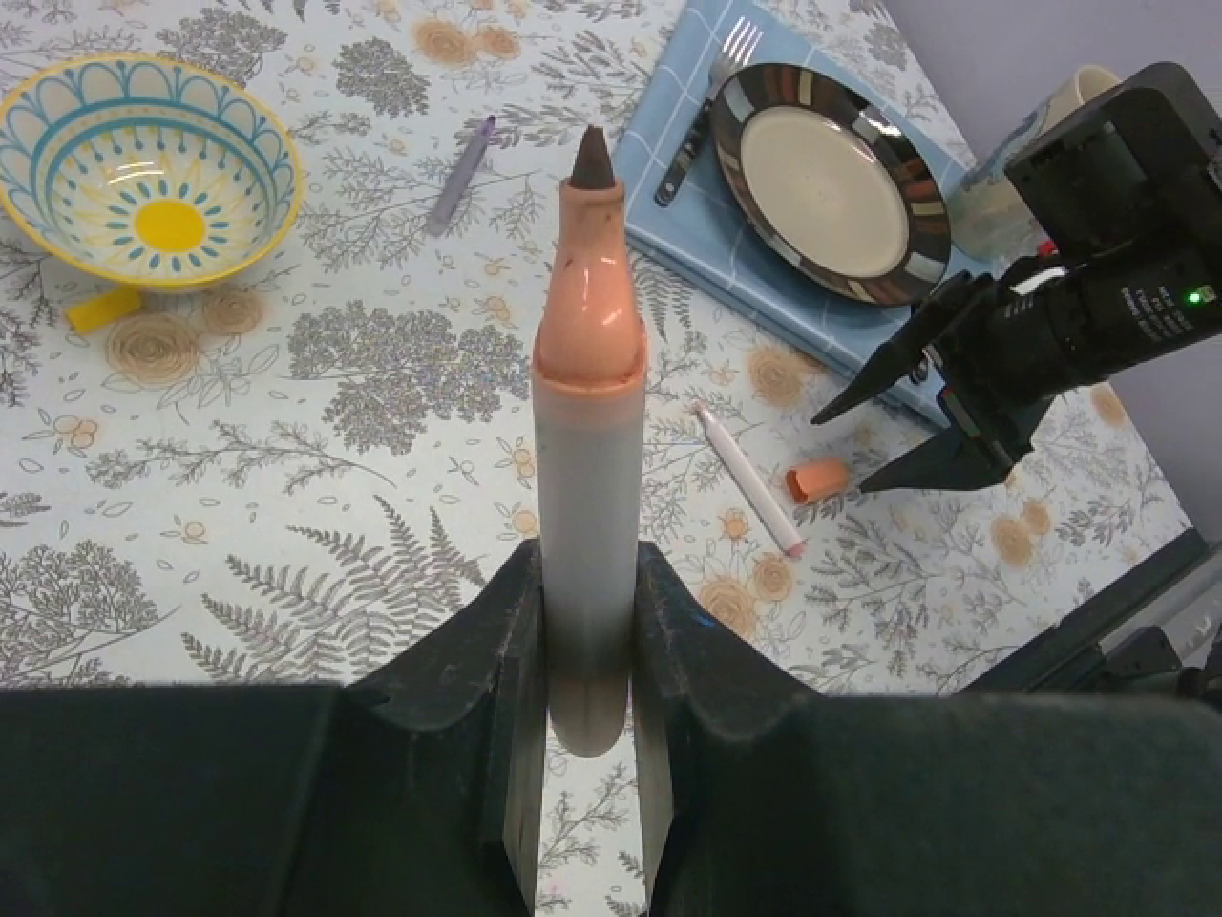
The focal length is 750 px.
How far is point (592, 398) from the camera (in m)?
0.09
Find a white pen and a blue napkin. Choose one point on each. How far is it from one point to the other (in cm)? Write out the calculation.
White pen: at (774, 516), depth ≈ 45.5 cm
Blue napkin: at (697, 237), depth ≈ 51.9 cm
Gap in the image plane ≈ 19.2 cm
Depth gap = 51.9 − 45.5 = 6.4 cm
Distance = √(gap in the image plane² + depth gap²) = √(19.2² + 6.4²) = 20.2 cm
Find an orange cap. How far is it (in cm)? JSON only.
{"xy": [821, 478], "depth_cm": 47.2}
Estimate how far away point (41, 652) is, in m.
0.29
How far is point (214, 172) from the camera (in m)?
0.38
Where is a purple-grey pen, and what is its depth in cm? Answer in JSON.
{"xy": [464, 170], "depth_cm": 45.6}
